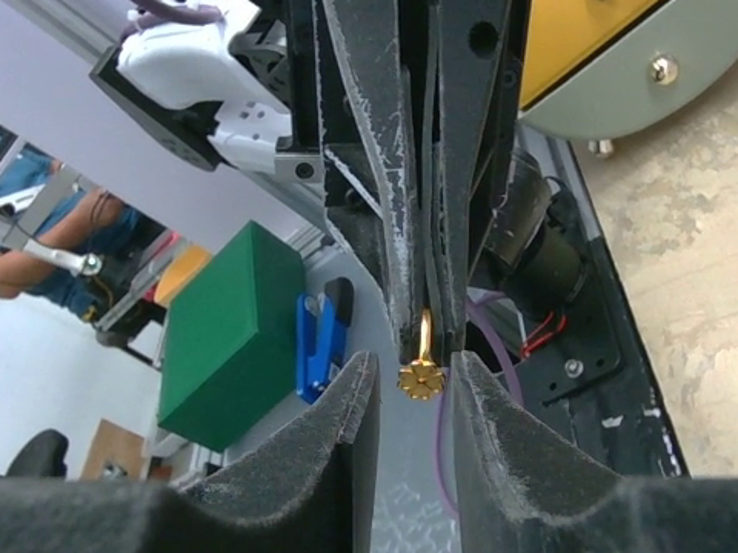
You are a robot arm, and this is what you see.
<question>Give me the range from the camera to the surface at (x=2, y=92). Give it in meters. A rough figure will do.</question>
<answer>0.90 meters.</answer>
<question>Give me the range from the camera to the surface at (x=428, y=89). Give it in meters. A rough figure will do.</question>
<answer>0.17 meters.</answer>
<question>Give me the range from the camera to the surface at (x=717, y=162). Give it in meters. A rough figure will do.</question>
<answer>0.49 meters.</answer>
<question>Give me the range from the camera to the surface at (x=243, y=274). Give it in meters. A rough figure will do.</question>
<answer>0.80 meters.</answer>
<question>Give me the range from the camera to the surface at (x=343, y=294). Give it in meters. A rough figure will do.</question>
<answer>0.76 meters.</answer>
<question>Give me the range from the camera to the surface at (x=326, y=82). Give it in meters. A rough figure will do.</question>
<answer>0.20 meters.</answer>
